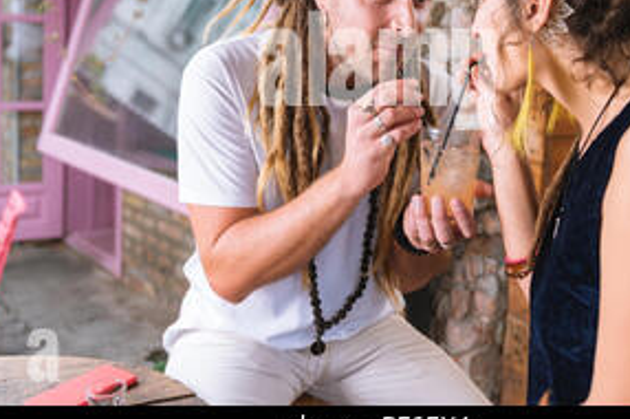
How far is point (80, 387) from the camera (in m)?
1.260
